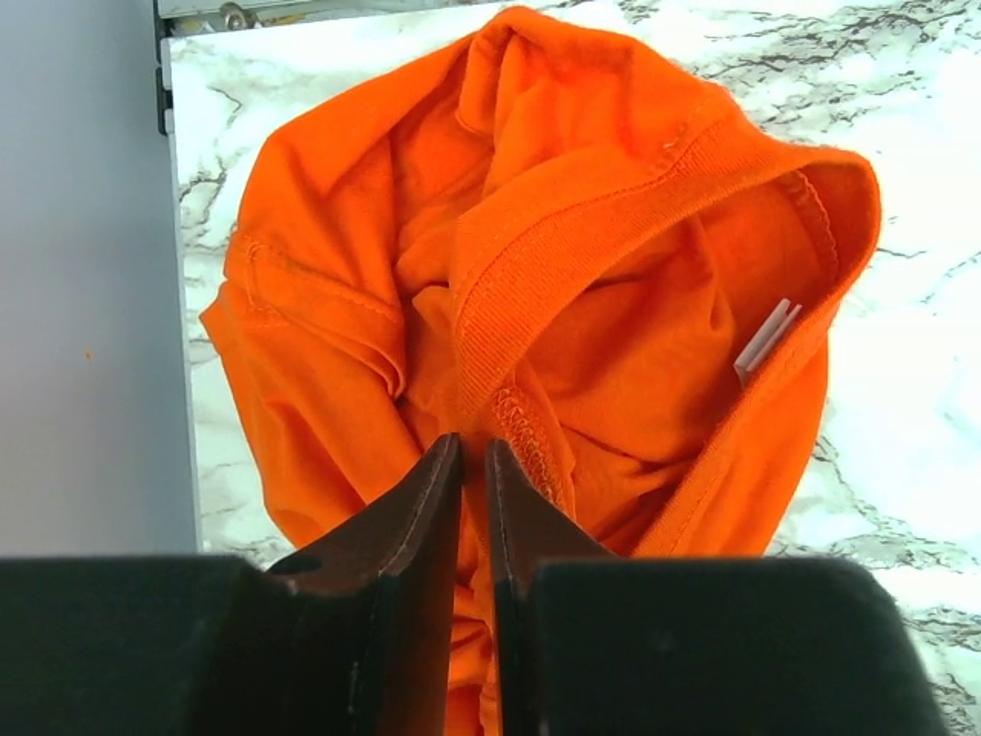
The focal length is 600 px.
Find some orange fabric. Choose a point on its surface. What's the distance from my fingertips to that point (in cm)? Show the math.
Where the fingertips would meet: at (468, 451), depth ≈ 14.9 cm
Orange fabric: at (529, 238), depth ≈ 14.0 cm
Forward = object depth − fingertip depth = 14.0 − 14.9 = -0.9 cm
Right of the fingertips ≈ 1.5 cm
Down from the fingertips ≈ -5.1 cm
Total distance = √(forward² + right² + down²) = √((-0.9)² + 1.5² + (-5.1)²) = 5.4 cm
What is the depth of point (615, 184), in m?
0.153
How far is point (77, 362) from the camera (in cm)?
24.6
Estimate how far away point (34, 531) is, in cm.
23.2
